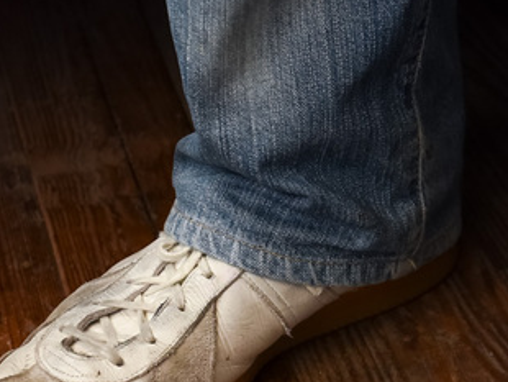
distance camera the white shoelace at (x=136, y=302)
97.7 centimeters or so.

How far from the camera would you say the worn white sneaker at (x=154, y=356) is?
Its depth is about 96.0 centimeters.

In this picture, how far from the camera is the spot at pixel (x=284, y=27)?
Somewhere near 91.7 centimeters.

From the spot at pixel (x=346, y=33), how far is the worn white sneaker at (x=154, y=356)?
About 19.8 centimeters, straight-line.

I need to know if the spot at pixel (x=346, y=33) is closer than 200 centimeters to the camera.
Yes

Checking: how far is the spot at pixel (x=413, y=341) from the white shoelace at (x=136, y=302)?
The distance is about 16.6 centimeters.

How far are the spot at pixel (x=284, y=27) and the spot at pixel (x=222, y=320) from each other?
I get 16.4 centimeters.

